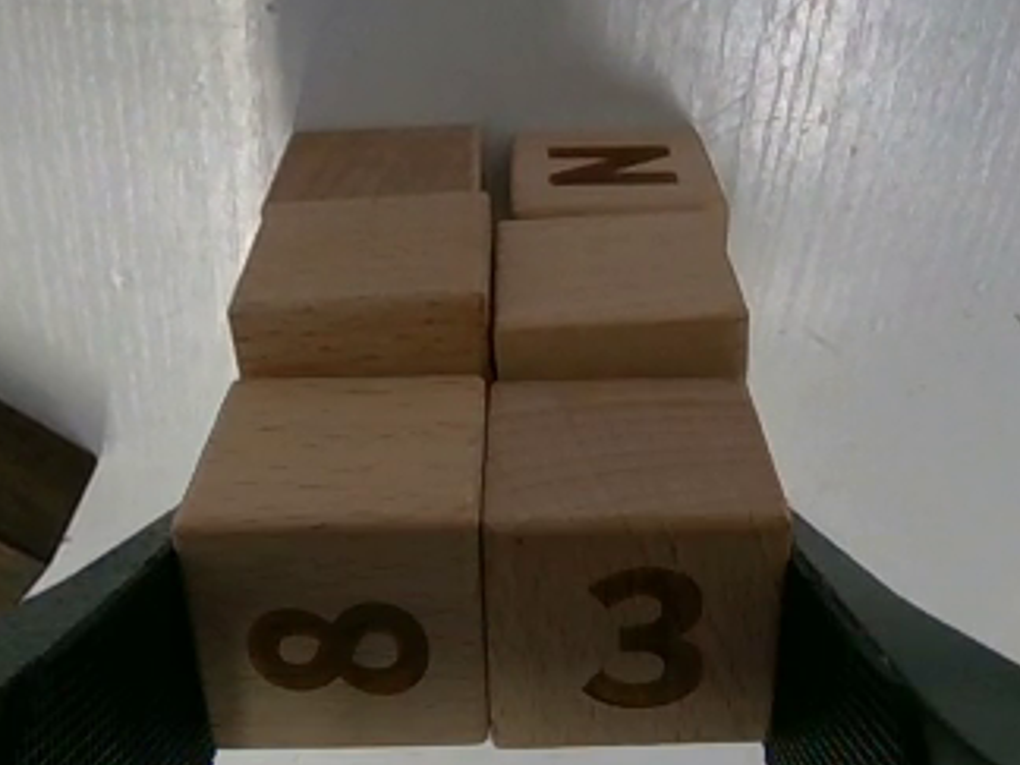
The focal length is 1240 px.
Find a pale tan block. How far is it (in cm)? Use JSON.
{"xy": [347, 162], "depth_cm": 17.8}
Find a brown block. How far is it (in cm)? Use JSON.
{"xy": [634, 508], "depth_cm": 12.0}
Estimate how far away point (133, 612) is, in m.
0.108
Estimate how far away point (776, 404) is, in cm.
21.9
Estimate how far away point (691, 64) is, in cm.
18.6
